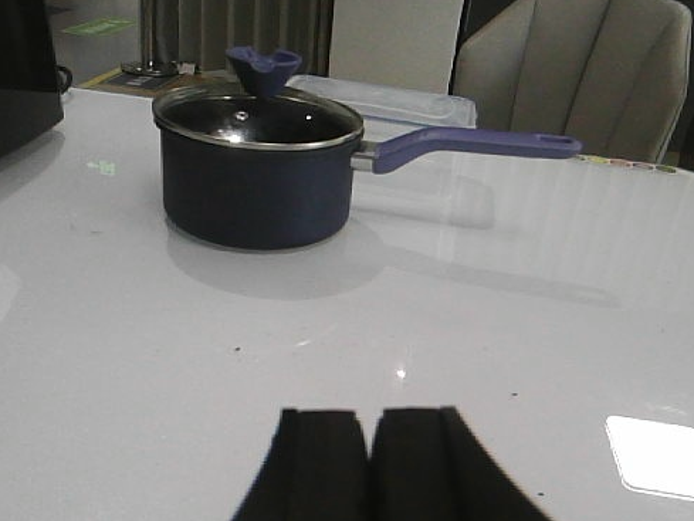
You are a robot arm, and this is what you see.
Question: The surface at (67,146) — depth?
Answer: 72.2 cm

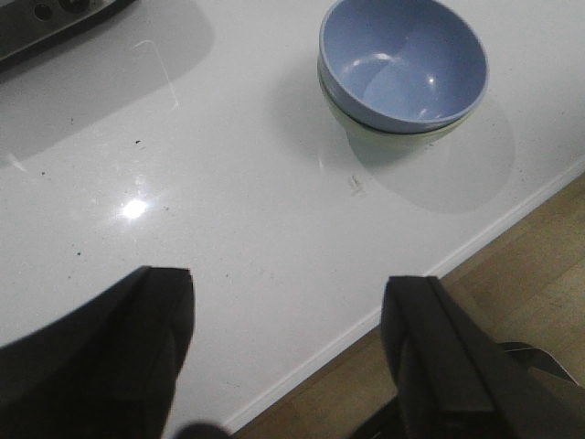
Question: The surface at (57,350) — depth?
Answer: 7.6 cm

